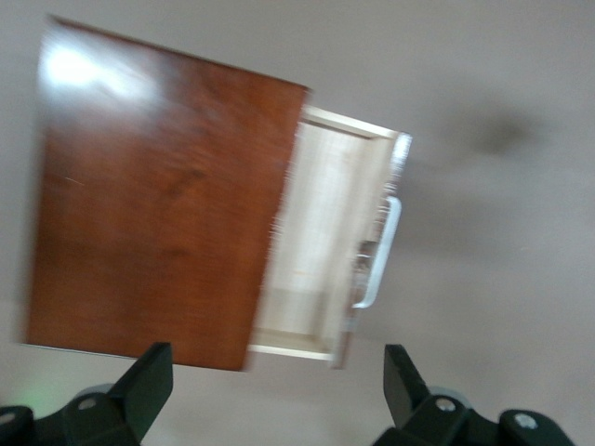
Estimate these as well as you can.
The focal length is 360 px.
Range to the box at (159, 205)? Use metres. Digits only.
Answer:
0.385
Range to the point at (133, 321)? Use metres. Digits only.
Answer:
0.406
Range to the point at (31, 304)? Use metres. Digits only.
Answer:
0.387
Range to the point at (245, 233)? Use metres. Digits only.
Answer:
0.405
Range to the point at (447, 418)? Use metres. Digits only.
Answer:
0.098
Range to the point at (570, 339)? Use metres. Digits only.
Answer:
0.775
